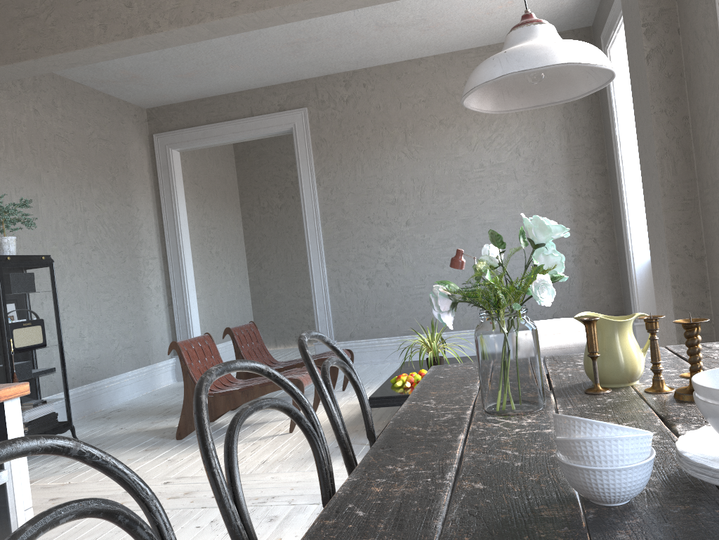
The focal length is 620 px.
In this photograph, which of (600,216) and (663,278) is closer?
(663,278)

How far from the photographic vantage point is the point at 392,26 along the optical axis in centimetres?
583

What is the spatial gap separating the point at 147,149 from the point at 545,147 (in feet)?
15.2

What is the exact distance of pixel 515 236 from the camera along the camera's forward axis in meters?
6.65

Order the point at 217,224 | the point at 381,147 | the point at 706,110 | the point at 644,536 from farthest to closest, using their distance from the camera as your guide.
1. the point at 217,224
2. the point at 381,147
3. the point at 706,110
4. the point at 644,536

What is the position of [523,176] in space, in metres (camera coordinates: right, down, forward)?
(1.46, -1.00, 6.61)

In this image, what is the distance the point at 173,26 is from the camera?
4080mm

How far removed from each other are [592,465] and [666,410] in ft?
1.68

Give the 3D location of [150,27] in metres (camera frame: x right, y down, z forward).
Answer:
(-1.56, -1.60, 4.11)

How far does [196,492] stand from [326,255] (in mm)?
4041

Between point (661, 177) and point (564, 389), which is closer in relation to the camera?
point (564, 389)

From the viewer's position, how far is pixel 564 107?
21.3 ft

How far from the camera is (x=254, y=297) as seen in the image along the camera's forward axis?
9.79m

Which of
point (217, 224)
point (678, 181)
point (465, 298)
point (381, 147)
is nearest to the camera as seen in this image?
point (465, 298)

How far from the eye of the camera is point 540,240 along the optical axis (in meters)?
1.31

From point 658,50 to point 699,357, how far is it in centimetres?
278

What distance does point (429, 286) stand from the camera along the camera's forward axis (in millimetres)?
6848

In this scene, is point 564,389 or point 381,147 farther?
point 381,147

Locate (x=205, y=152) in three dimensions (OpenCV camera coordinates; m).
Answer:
(-2.58, -1.68, 8.87)

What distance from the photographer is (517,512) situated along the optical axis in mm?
800

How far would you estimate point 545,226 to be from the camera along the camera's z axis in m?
1.29

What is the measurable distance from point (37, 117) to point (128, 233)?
1.57 m

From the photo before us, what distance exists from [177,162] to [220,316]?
2.31 meters
